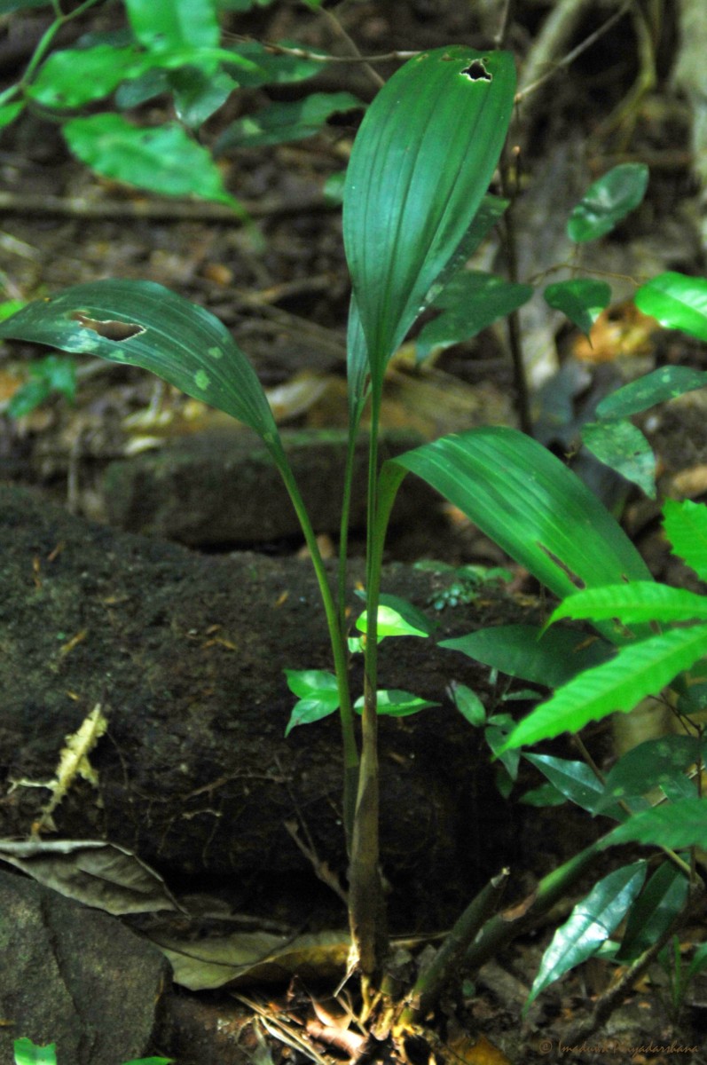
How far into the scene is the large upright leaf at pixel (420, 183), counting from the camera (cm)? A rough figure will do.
About 73 cm
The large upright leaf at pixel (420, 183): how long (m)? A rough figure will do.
About 0.18 m
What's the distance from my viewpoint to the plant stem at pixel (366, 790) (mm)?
About 793 mm
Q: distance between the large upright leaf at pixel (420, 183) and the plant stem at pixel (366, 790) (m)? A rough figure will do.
About 0.33 m
